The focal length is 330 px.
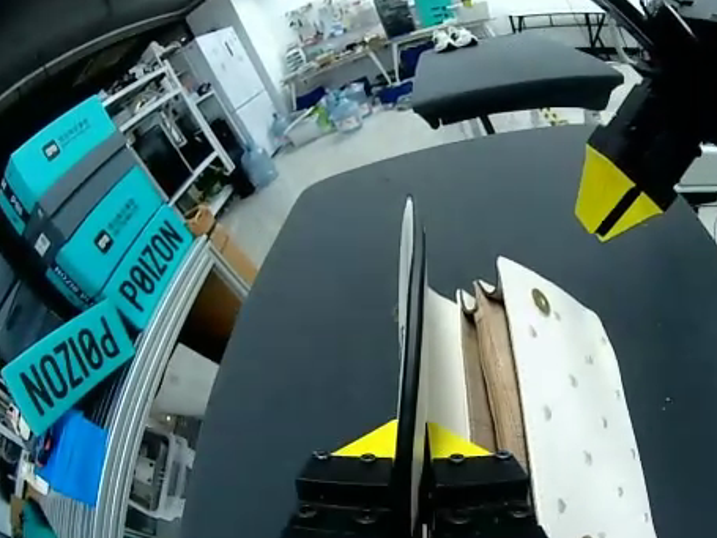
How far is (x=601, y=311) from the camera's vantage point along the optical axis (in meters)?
0.263

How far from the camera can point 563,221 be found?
365 mm

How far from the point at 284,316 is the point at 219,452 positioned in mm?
210

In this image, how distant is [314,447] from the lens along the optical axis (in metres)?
0.303

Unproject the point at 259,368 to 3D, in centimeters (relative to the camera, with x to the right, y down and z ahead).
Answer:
(-13.6, 12.8, 41.9)

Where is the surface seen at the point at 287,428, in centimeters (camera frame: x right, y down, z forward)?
(-8.4, 17.2, 33.4)

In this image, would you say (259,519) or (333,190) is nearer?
(259,519)

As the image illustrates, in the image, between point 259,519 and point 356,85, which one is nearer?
point 259,519

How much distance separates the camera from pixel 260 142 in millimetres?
3925

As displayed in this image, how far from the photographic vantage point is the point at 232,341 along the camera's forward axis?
1.595 feet

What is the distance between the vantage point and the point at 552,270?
324 mm

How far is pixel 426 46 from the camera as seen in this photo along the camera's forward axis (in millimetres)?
3668

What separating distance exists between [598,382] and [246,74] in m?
4.894

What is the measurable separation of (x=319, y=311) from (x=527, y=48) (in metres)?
1.508

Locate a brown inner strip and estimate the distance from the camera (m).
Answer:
(495, 381), 0.141 m

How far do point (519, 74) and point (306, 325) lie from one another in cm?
99.8

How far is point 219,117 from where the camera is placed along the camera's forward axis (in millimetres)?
3500
